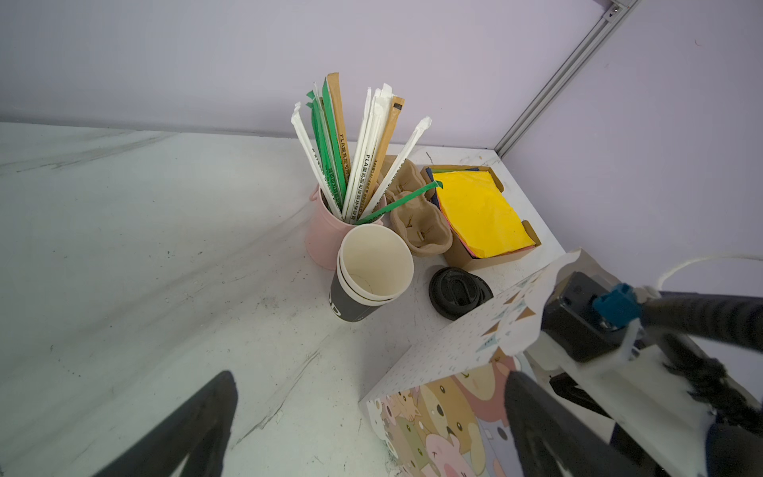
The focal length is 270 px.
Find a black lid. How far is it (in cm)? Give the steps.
Pixel: (459, 290)
Opposite edges: (432, 304), (477, 276)
Size in the image = √((477 − 432)² + (304 − 276)²) = 53 px
Actual size ≈ 9.2 cm
Depth = focal length × actual size ÷ size in the image = 270 × 9.2 ÷ 53 = 46.9 cm
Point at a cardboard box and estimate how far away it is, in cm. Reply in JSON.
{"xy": [459, 259], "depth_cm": 48.3}
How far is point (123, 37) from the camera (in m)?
0.36
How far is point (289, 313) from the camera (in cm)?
36.1
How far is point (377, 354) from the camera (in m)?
0.37
